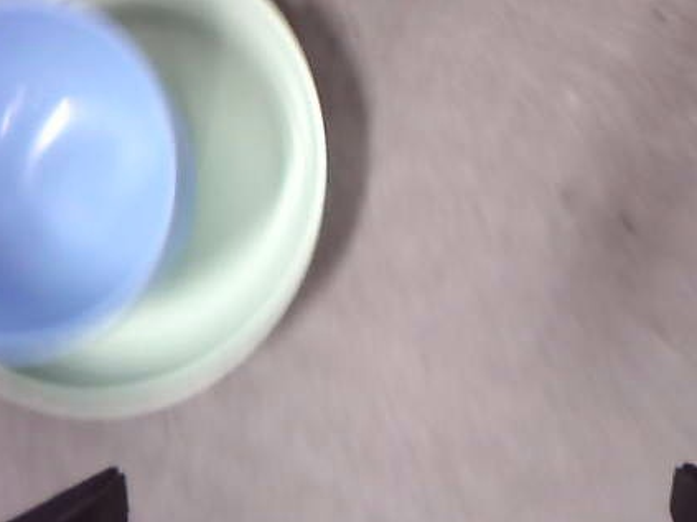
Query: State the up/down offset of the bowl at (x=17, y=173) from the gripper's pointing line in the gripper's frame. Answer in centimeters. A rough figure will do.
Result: A correction of 1 cm up.
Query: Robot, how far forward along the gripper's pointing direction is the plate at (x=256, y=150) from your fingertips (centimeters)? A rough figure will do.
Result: 21 cm more.
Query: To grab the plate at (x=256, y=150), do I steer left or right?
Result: Going by the photo, left.
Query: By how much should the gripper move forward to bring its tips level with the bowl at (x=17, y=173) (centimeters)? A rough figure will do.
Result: Around 22 cm to go.
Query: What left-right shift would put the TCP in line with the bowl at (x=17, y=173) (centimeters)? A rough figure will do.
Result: I'd say 17 cm left.
